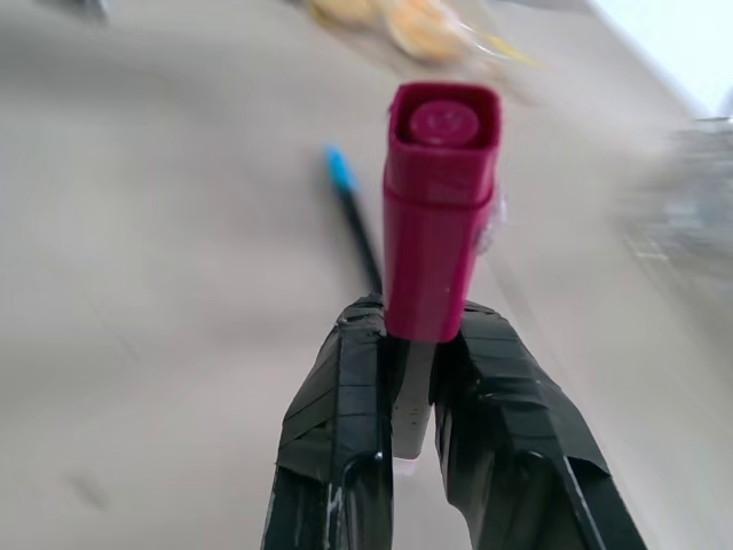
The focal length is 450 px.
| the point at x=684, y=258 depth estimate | 29.6 cm |
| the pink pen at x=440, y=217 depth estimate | 5.9 cm |
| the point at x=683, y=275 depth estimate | 29.9 cm |
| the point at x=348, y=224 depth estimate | 24.7 cm |
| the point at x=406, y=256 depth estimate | 6.1 cm |
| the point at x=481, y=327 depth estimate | 7.5 cm |
